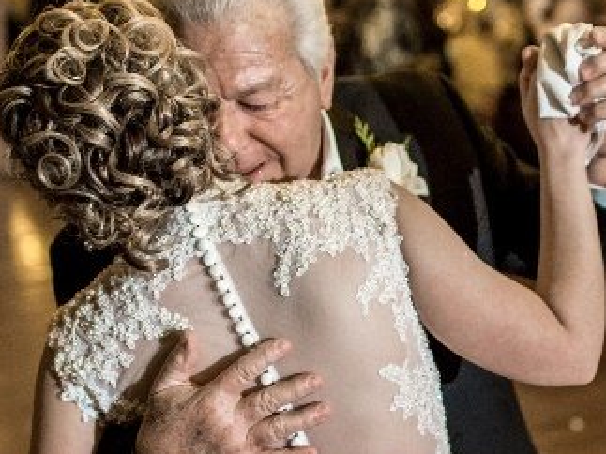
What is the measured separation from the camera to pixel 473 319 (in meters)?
1.25

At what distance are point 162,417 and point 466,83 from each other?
468 cm

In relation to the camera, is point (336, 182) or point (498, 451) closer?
point (336, 182)

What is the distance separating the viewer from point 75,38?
1.11 meters

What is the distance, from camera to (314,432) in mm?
1256

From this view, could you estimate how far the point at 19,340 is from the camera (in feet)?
15.5

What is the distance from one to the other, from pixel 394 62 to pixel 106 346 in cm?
505

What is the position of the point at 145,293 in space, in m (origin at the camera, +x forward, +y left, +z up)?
(1.21, 0.13, -0.06)

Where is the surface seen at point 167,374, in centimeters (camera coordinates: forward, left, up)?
(119, 11, -12)

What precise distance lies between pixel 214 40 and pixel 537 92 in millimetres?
325

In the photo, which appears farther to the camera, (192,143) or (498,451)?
(498,451)

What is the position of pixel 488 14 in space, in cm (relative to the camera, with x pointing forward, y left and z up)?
(647, -86, 98)

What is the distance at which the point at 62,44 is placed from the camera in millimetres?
1106

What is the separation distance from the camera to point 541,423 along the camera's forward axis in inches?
156

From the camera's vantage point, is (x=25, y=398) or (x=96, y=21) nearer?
(x=96, y=21)

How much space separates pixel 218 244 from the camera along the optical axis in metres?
1.21

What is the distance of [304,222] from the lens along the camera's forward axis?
120cm

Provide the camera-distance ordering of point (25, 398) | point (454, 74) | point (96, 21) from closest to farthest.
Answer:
point (96, 21) < point (25, 398) < point (454, 74)

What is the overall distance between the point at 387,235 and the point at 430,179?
57 cm

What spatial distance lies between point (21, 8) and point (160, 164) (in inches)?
367

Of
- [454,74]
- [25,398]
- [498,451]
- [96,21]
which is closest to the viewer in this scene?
[96,21]

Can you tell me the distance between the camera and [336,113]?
1.79 m

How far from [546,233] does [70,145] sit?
0.45 m
